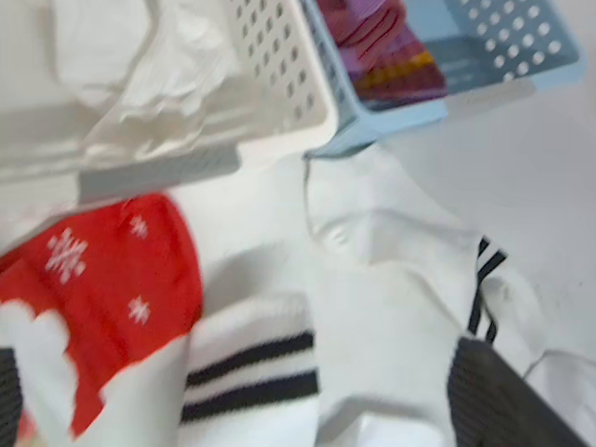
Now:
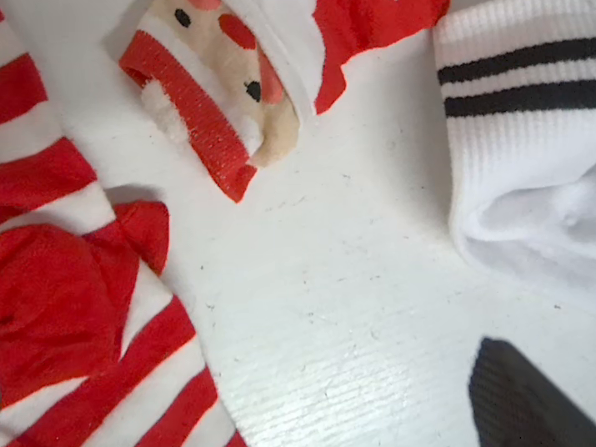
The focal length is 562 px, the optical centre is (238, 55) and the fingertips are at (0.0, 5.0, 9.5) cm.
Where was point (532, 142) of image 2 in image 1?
[235, 442]
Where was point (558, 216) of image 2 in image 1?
out of view
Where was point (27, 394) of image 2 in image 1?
out of view
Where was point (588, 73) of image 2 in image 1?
[276, 372]
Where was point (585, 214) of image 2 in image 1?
out of view
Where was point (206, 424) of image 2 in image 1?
out of view
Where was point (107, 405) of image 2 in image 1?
out of view
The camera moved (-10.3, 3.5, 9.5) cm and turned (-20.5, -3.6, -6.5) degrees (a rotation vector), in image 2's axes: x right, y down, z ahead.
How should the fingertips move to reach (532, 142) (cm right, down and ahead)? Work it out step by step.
Same point in image 1: (235, 442)
Lens distortion: small
Corrected for the turn = (235, 442) rotated by (20.5, 3.6, 6.5) degrees = (242, 195)
Parallax in x = 242 − 532 = -290 px
Pixels from centre = 242 − 238 = 4 px
Depth = (focal length × move right − pixels from centre × move ahead) / parallax = (562 × (-10.3) − 4 × 9.5) / (-290) = (-5788.6 − 38) / (-290) = -5826.6 / (-290) = 20.1 cm
Right of the camera ≈ 10.5 cm
Down from the camera ≈ 2.9 cm
Offset = (right, down, depth) − fingertips = (10.5, 2.9, 20.1) − (0.0, 5.0, 9.5) = (10.5, -2.1, 10.6) cm
Between the fingers? no
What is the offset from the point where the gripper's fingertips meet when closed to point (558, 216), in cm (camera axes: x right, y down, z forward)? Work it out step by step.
Same point in image 1: out of view, so can't triangulate
Depth by eye ≈ 23.8 cm
Right of the camera ≈ 13.6 cm
Down from the camera ≈ 6.4 cm
Offset = (right, down, depth) − fingertips = (13.6, 6.4, 23.8) − (0.0, 5.0, 9.5) = (13.6, 1.4, 14.3) cm
Between the fingers? no
